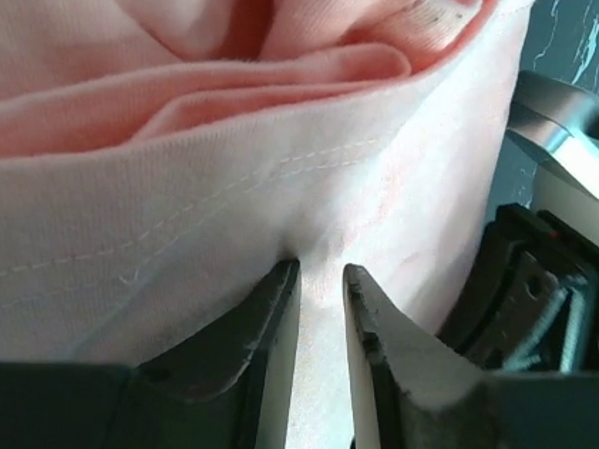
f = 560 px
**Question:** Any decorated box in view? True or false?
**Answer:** false

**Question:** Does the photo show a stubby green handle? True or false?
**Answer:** false

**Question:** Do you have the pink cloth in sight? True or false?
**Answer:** true

